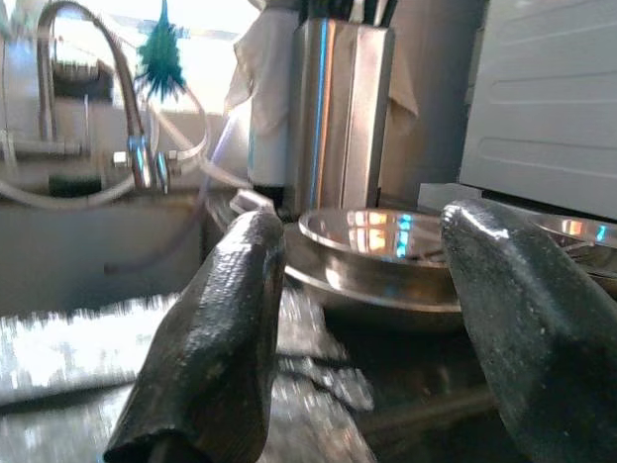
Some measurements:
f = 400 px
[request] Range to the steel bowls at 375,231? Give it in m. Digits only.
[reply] 0.322
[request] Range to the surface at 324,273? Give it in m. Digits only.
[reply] 0.267
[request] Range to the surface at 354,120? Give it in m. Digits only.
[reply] 0.457
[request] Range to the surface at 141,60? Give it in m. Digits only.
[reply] 0.438
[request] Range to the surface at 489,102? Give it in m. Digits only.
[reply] 0.591
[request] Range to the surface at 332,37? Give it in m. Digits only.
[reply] 0.434
